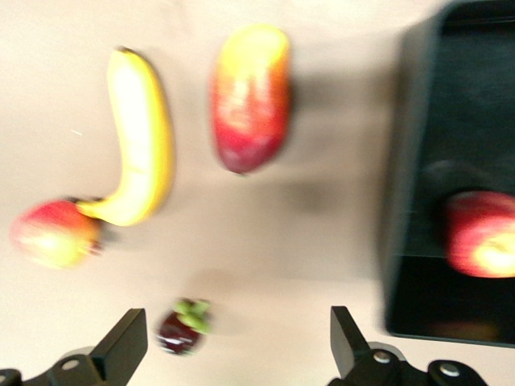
- Taking the pinkish-red round fruit at 52,234 as the fixed target, in which direction, right or left, must the banana at 142,169 travel within the frame?
- Left.
- Looking from the pinkish-red round fruit at 52,234 in the image, is the box at 451,121 up or down?
- Up.
- so is the green cap at 184,326 more than 500 millimetres from the fingertips in a straight line or what? Write 1 for yes and 0 for no.
- 0
- Depth relative to the camera, the green cap at 184,326 vs the box at 451,121: closer or farther?
- Farther.
- Horizontally, is the gripper to the left or right of the box at 451,121 in the frame?
- Left.
- Image question: is the banana at 142,169 up or down from the green cap at 184,326?
- Up.
